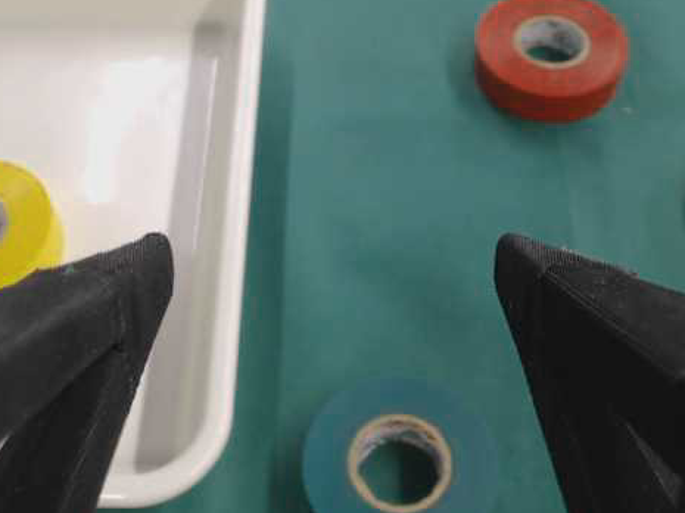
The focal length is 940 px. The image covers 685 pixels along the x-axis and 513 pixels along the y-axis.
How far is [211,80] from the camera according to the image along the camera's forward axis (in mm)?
477

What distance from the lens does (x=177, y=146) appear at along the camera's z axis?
0.452m

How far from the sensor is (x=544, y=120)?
18.09 inches

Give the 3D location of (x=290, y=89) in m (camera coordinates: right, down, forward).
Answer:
(-0.026, -0.085, 0.475)

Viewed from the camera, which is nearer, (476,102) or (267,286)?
(267,286)

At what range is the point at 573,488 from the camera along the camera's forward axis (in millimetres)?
130

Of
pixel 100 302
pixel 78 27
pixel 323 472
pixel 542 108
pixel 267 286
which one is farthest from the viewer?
pixel 78 27

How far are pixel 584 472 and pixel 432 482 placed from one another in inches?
9.32

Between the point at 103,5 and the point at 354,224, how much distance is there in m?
0.190

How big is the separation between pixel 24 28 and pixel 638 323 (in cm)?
45.8

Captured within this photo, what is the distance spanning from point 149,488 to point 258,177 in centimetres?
17.2

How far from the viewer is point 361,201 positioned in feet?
1.427

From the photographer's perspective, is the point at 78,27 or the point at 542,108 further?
the point at 78,27

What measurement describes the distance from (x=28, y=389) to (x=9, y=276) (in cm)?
29.3

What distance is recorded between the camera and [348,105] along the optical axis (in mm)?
468

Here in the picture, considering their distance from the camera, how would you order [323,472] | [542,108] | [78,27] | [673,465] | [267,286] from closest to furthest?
[673,465], [323,472], [267,286], [542,108], [78,27]

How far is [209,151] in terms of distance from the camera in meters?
0.449

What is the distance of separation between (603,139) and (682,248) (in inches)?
2.69

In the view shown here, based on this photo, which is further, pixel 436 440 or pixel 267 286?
pixel 267 286

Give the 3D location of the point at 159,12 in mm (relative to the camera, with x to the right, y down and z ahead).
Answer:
(-98, -130, 494)

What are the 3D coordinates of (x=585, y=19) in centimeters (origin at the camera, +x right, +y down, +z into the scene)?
(12.4, -12.0, 47.5)

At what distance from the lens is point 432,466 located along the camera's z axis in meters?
0.362

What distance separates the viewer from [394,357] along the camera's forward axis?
0.390 metres
